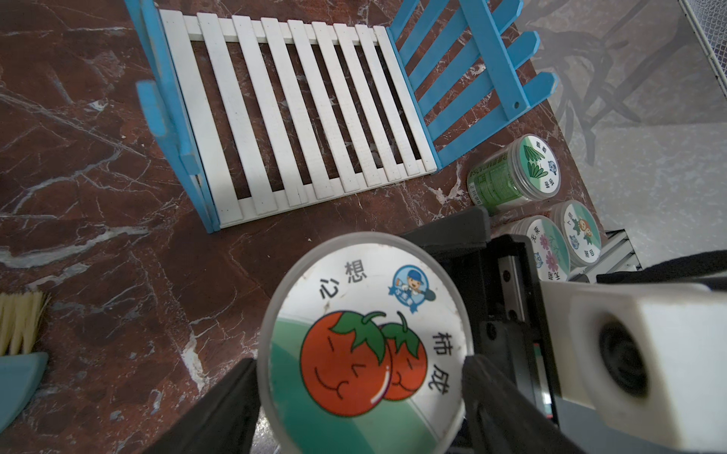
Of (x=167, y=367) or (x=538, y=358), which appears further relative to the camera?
(x=167, y=367)

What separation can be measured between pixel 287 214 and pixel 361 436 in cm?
21.8

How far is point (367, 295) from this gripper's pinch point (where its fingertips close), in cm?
2.6

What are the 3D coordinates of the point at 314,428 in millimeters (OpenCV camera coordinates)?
(-16, 62, 83)

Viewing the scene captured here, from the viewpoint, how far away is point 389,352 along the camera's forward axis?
93mm

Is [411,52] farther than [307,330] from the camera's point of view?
Yes

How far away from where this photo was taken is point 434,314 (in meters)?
0.100

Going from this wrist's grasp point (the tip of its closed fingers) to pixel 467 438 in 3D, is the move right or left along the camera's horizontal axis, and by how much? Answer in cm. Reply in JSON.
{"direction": "right", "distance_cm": 4.7}

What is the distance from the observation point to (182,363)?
0.211 m

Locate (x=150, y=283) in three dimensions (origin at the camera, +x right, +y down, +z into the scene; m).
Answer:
(-0.179, 0.045, 0.214)

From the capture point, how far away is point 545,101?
548 mm

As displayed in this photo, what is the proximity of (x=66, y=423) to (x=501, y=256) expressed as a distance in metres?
0.312

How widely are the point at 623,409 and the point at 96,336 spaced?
0.999 feet

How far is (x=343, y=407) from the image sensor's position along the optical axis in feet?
0.282

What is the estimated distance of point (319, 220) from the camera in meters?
0.286

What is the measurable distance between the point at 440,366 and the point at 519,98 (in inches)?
9.74

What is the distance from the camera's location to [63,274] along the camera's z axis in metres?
0.195

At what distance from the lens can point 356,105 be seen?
0.331 metres

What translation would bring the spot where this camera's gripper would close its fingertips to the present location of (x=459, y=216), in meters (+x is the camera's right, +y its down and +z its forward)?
(0.053, -0.055, 0.044)

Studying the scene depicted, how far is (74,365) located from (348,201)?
0.853 ft

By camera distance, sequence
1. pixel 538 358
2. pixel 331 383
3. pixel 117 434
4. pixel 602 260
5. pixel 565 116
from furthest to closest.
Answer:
pixel 565 116
pixel 602 260
pixel 117 434
pixel 538 358
pixel 331 383

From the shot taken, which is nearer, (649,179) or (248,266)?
(248,266)

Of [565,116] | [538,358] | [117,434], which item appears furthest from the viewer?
[565,116]

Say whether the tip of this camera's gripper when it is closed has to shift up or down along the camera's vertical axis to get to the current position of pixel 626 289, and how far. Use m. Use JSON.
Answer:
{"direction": "up", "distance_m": 0.033}

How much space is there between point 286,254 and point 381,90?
0.237 meters

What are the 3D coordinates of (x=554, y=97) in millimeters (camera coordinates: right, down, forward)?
(452, -283, 599)

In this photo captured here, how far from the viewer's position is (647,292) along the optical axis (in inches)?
2.64
